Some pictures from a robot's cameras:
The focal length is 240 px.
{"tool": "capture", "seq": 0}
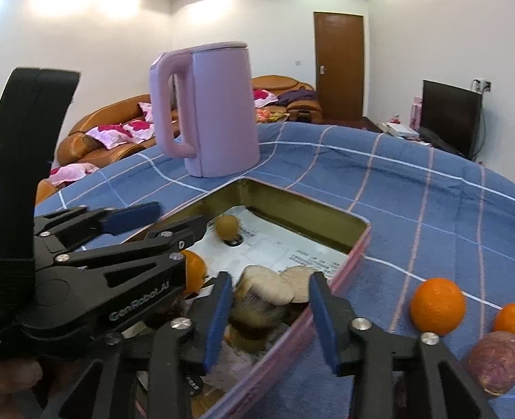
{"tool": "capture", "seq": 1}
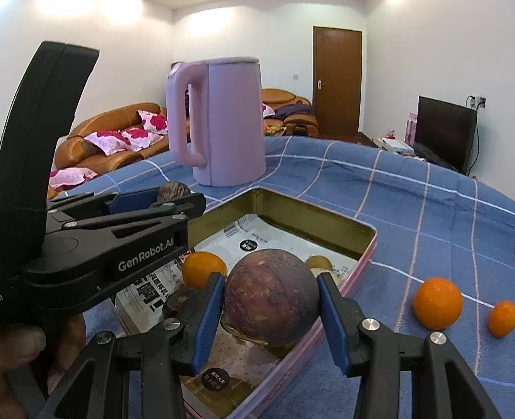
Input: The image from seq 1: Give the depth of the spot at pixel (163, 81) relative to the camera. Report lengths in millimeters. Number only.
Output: 3588
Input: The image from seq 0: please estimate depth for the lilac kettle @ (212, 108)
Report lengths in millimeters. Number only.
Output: 324
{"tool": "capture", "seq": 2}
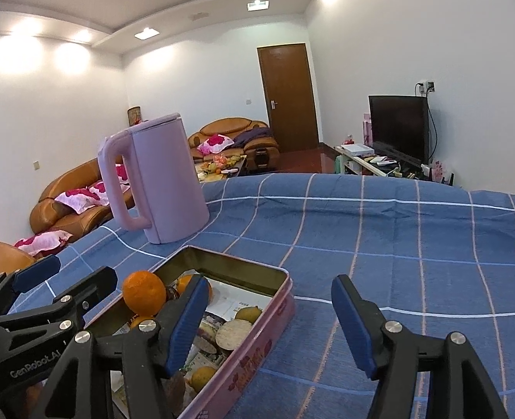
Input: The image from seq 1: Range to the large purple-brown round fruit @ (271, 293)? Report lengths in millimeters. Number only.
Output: 93
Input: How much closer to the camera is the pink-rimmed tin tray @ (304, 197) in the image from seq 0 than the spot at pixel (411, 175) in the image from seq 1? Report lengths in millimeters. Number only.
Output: 94
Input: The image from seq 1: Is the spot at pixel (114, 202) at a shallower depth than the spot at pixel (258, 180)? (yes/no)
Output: yes
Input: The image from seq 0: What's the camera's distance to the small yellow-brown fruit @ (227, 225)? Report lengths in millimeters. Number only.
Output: 221
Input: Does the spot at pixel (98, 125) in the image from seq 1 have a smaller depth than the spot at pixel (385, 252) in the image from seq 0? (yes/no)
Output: no
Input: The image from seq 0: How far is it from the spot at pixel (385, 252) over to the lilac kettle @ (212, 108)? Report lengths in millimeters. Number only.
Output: 295
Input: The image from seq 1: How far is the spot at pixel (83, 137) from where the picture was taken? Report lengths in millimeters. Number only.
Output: 1836
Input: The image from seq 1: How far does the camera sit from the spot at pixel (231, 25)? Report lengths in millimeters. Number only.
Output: 3284
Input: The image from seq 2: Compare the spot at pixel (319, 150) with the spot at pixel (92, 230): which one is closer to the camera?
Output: spot at pixel (92, 230)
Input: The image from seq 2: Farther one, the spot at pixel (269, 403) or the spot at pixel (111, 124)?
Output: spot at pixel (111, 124)
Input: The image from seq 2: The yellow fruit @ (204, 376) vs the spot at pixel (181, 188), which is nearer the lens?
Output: yellow fruit @ (204, 376)
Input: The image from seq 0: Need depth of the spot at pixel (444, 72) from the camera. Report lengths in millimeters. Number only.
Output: 1245
